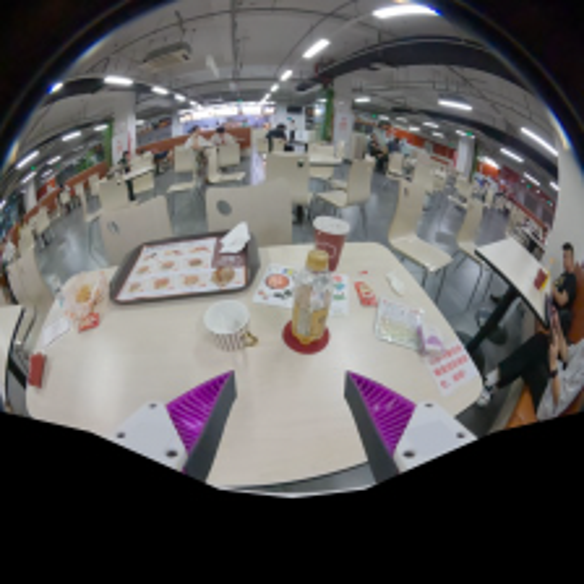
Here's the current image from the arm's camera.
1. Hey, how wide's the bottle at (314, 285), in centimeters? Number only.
5.2
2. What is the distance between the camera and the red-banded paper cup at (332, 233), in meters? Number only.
0.507
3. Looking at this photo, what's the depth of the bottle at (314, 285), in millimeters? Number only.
330
